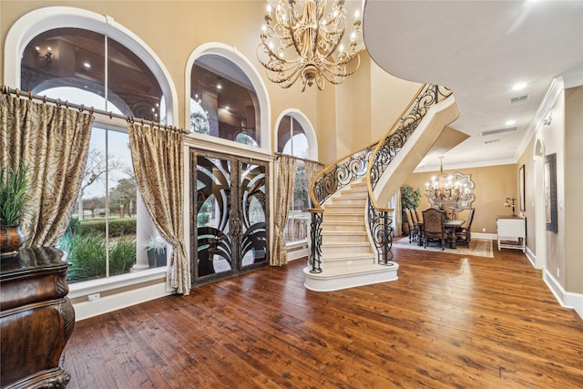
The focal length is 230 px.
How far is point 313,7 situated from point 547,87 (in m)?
3.39

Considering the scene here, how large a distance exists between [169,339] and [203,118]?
3569 millimetres

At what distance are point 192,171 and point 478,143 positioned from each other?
696 centimetres

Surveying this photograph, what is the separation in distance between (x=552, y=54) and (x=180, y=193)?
4.90 meters

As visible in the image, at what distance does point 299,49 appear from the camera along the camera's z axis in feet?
11.2

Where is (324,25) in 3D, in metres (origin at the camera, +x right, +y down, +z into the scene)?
(0.52, -2.65, 3.60)

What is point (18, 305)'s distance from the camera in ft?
4.63

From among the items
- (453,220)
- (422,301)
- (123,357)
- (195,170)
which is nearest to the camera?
(123,357)

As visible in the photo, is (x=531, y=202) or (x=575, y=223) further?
(x=531, y=202)

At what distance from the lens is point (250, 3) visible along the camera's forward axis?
16.9ft

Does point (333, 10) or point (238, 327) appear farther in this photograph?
point (333, 10)

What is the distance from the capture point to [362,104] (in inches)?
303

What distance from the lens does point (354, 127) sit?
25.5 feet

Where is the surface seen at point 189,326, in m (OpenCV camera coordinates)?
(-1.19, 1.53, 2.66)

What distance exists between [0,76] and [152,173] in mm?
1681

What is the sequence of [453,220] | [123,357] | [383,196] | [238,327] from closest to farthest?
[123,357] → [238,327] → [383,196] → [453,220]

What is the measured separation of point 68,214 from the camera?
2.65 metres

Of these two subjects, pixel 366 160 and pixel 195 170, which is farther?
pixel 366 160

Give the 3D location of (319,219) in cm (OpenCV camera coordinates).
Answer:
(50, 44, 413)

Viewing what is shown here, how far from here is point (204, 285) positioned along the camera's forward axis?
4012mm

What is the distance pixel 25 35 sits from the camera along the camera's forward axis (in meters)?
2.65

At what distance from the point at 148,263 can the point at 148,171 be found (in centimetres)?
146

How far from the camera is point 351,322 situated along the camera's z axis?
2.67m
